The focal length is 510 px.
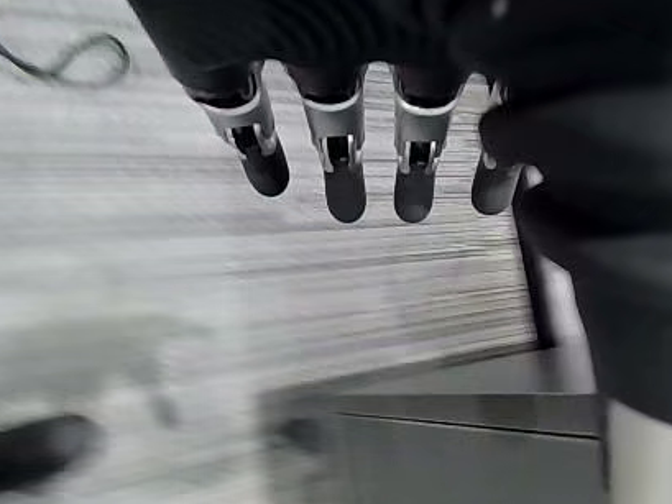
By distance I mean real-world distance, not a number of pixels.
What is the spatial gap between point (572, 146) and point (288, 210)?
0.59 m

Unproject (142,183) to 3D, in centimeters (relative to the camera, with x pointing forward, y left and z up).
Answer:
(57.7, 20.3, 7.1)

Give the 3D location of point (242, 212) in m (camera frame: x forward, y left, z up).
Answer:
(0.611, 0.106, 0.044)

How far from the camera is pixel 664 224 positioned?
5.1 centimetres

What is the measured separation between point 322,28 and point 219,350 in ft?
1.72

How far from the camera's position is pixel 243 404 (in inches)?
22.26

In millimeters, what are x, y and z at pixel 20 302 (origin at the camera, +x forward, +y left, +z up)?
(512, 291, -50)

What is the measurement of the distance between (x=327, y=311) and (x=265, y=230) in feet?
0.40

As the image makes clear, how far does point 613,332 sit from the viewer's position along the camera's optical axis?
6.1 cm

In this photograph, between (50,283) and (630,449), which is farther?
(50,283)

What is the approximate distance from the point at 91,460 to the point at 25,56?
0.41 metres

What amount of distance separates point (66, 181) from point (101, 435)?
0.832ft

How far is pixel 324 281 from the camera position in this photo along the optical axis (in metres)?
0.63

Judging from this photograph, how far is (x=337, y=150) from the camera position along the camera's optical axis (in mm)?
162

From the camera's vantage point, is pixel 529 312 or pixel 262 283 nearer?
pixel 262 283

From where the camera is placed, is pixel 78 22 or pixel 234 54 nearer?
pixel 234 54

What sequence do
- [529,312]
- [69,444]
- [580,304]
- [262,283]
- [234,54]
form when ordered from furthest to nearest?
[529,312] > [262,283] > [69,444] > [234,54] > [580,304]

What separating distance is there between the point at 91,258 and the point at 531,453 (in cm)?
46.5

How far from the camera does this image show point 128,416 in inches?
20.55

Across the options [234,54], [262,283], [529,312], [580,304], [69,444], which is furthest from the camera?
[529,312]

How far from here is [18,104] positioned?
1.809ft

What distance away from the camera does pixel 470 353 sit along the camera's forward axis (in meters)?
0.69

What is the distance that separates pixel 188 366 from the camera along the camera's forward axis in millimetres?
553
